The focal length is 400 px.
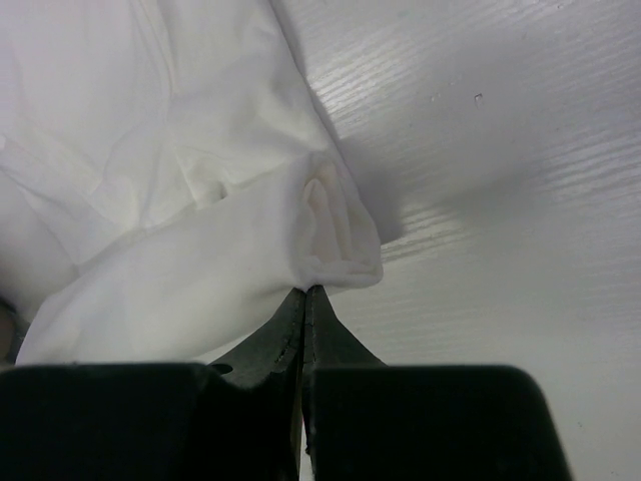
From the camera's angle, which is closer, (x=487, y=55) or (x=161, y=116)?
(x=487, y=55)

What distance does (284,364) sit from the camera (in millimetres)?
78

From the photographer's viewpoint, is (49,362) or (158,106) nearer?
(158,106)

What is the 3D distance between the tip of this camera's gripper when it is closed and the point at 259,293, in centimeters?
2.1

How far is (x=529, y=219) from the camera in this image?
16.9cm

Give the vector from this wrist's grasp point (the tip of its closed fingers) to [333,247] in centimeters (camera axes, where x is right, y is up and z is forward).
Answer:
(0.9, 1.8, 1.0)

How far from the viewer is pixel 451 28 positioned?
0.491ft

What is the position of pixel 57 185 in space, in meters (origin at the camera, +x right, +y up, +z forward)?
(-0.176, 0.038, 0.260)

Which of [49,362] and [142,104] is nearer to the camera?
[142,104]

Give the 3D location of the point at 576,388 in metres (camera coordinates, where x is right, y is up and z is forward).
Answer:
(0.126, -0.072, 0.194)

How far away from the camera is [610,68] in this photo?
0.138 metres

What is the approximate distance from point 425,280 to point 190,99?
0.476 feet

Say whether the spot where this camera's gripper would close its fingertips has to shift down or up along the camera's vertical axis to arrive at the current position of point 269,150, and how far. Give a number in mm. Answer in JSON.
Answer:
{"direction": "up", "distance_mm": 62}

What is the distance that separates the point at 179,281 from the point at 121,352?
66 millimetres

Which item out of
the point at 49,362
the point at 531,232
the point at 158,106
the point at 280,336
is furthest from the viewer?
the point at 49,362

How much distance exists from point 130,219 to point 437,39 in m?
0.198

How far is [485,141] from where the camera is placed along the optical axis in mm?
162

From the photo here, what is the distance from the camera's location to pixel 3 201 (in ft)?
0.974

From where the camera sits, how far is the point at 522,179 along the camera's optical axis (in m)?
0.163

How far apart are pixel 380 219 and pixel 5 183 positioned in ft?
0.901

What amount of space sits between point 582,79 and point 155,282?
0.200m

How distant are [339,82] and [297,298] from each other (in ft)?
0.327

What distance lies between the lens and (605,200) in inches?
6.13

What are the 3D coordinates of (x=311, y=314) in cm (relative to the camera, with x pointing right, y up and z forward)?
(-0.3, -2.0, 11.2)

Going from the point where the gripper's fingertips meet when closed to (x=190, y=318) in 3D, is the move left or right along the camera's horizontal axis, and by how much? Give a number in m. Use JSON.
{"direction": "left", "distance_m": 0.056}

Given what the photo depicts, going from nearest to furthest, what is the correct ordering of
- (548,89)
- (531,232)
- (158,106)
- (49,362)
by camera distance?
1. (548,89)
2. (531,232)
3. (158,106)
4. (49,362)

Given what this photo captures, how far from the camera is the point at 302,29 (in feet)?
0.552
